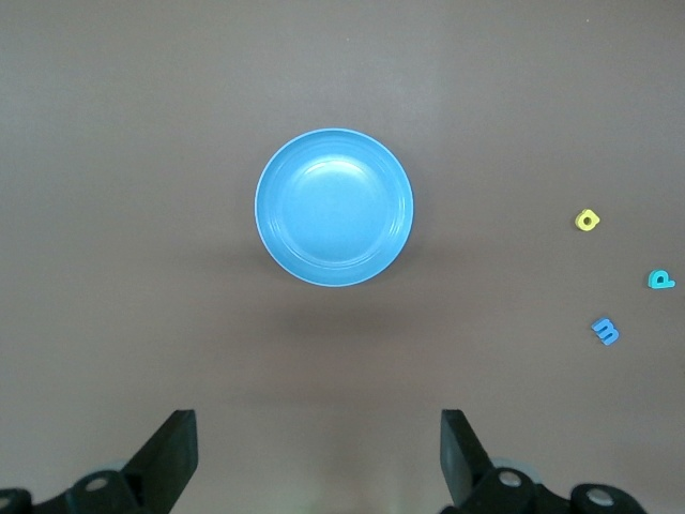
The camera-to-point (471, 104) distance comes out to 0.512 m.
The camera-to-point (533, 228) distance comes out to 0.547 m.
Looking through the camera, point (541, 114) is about 0.514 m away.
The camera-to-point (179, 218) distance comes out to 0.544 m.
